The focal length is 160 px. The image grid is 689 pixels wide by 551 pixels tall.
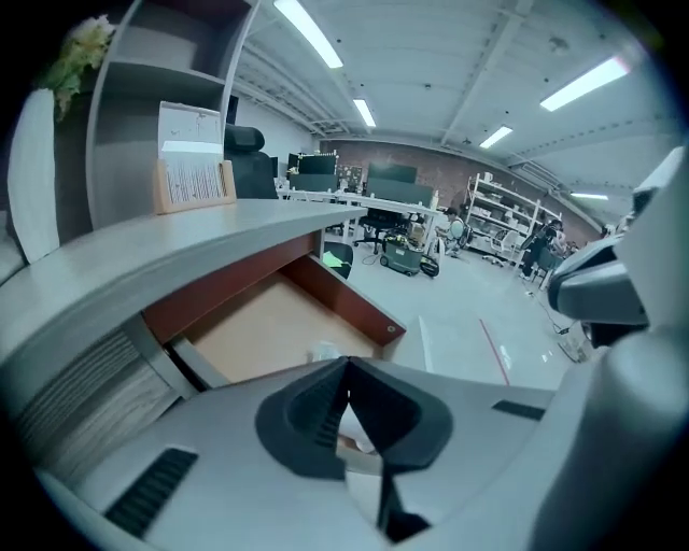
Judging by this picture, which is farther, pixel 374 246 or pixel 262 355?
pixel 374 246

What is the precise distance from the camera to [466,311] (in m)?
1.30

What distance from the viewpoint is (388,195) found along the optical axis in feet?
6.26

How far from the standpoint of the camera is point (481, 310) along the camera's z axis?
1332 mm

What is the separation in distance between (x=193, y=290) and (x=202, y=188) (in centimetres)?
15.3

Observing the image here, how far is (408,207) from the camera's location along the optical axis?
1847mm

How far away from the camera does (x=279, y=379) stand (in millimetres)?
71

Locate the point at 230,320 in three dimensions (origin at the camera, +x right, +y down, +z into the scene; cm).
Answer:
(-12.7, 5.0, 15.7)

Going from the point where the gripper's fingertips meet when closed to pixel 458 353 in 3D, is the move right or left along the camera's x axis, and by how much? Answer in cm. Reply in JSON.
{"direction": "right", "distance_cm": 74.0}

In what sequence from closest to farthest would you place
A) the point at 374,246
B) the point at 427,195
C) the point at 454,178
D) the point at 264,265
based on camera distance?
the point at 264,265 → the point at 427,195 → the point at 374,246 → the point at 454,178

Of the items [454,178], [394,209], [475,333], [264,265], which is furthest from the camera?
[454,178]

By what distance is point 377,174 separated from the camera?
189.5 centimetres

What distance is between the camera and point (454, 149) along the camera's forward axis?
10.171ft

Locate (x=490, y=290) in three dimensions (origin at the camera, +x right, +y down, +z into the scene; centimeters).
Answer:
(198.5, 19.1, 175.5)

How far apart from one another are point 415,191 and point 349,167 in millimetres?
984

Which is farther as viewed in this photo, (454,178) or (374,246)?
(454,178)

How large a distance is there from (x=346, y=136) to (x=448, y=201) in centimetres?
347.9

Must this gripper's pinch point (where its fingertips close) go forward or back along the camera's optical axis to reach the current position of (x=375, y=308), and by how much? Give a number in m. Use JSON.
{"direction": "forward", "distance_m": 0.119}

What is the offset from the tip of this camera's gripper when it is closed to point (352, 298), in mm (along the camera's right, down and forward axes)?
(4, -21, 121)

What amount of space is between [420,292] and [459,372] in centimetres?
90.4

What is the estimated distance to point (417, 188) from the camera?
1742mm

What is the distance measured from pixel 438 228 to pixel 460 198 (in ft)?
4.86

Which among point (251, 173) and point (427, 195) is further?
point (427, 195)

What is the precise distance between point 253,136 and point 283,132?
402.6 centimetres

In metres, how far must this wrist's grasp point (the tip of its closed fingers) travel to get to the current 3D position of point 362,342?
0.14

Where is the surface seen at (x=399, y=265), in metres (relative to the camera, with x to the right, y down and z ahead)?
(0.658, -0.127, 1.846)

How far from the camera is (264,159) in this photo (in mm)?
775
